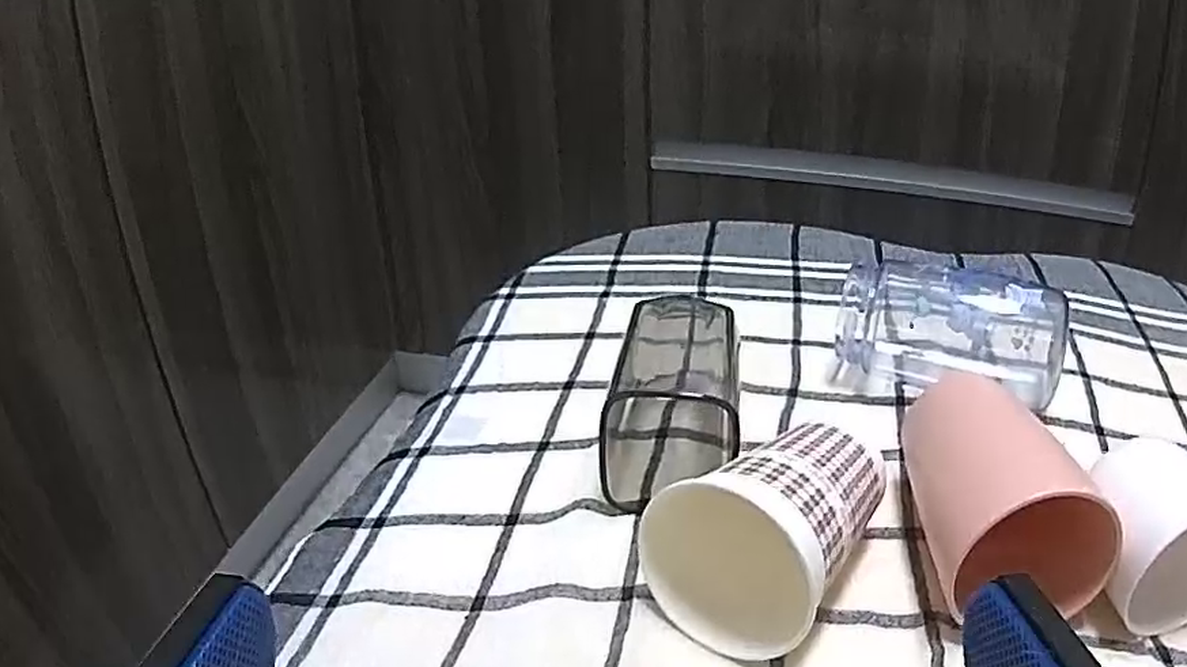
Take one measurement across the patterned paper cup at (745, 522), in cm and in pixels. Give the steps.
Real size ≈ 6.3 cm
Edges: (674, 483), (833, 571)
Size in the image = √((833 − 674)² + (571 − 483)²) = 182 px
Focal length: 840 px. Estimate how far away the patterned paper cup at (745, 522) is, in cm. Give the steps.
Distance from the camera = focal length × real size ÷ size in the image = 840 × 6.3 ÷ 182 = 29.1 cm
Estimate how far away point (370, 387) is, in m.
1.158
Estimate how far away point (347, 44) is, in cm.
96.3
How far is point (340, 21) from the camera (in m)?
0.939
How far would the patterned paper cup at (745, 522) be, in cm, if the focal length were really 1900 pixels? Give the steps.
Distance from the camera = focal length × real size ÷ size in the image = 1900 × 6.3 ÷ 182 = 65.8 cm
